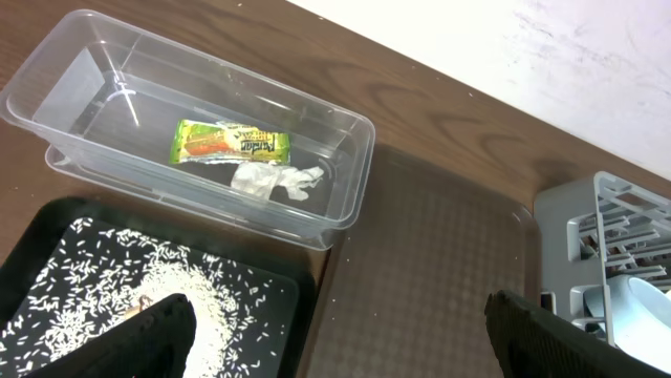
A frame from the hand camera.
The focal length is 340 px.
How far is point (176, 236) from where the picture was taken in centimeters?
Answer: Roughly 36.9 cm.
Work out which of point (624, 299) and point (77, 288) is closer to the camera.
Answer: Point (77, 288).
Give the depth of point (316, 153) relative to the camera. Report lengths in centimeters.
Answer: Roughly 45.4 cm.
